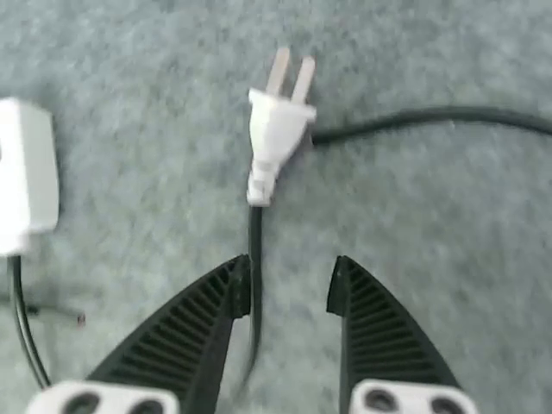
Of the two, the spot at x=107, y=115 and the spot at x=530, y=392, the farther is the spot at x=107, y=115.
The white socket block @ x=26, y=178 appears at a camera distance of 15 centimeters.
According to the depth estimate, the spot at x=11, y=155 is 15 centimeters from the camera.
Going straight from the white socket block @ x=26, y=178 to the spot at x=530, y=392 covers 20 centimeters.
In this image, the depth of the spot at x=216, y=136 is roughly 16 centimeters.
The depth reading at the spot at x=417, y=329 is 10 centimeters.
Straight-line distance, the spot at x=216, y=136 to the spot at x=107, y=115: 5 centimeters.
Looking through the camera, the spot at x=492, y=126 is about 14 centimeters away.
